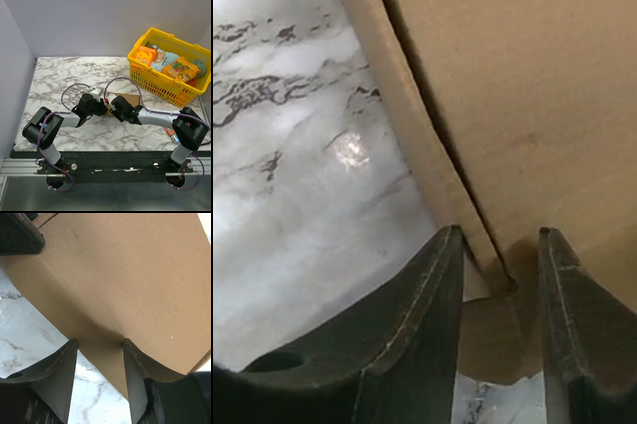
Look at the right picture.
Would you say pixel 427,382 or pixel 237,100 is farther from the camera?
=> pixel 237,100
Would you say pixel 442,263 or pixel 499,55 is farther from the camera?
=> pixel 499,55
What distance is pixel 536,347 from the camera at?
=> 15.5 centimeters
